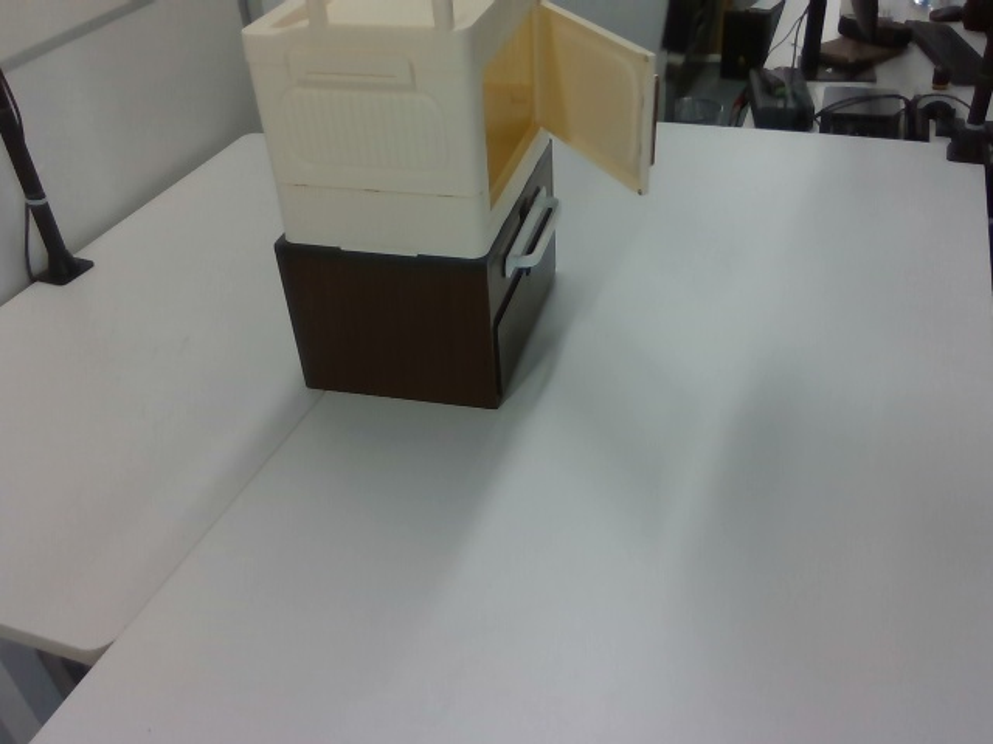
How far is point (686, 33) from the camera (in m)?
0.922
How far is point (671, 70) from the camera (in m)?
0.977
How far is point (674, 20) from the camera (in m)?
0.920
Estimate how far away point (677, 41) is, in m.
0.938
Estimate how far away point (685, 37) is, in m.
0.926
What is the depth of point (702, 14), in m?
0.941
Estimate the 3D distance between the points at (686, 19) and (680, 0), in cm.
1.8
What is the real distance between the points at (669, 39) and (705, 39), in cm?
12.3
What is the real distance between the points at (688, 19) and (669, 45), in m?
0.033
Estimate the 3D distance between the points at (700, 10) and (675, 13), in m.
0.048
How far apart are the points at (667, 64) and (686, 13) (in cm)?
6.8
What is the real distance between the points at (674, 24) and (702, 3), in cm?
4.6
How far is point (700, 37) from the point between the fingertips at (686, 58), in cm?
4.3
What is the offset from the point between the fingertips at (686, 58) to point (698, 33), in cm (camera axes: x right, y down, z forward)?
1.8, -3.4, 2.1
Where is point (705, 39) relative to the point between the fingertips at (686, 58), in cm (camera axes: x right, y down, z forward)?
2.5, -2.8, 2.3
